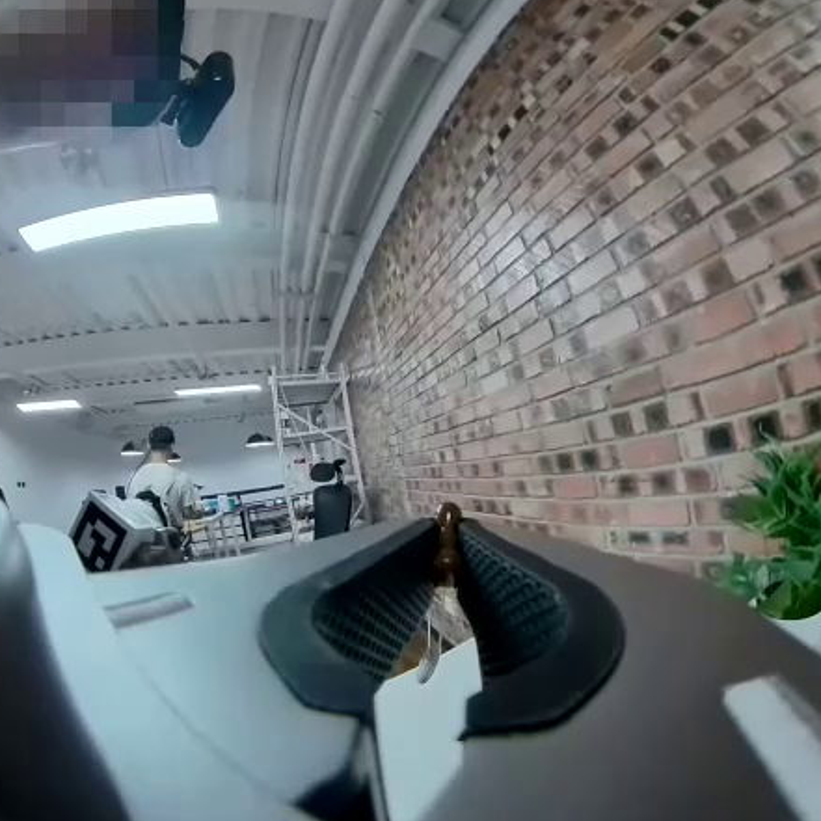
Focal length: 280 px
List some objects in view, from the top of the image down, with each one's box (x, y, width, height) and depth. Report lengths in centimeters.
- metal scaffold: [270, 372, 99, 170]; 242.4 cm
- black office chair: [309, 458, 43, 82]; 164.1 cm

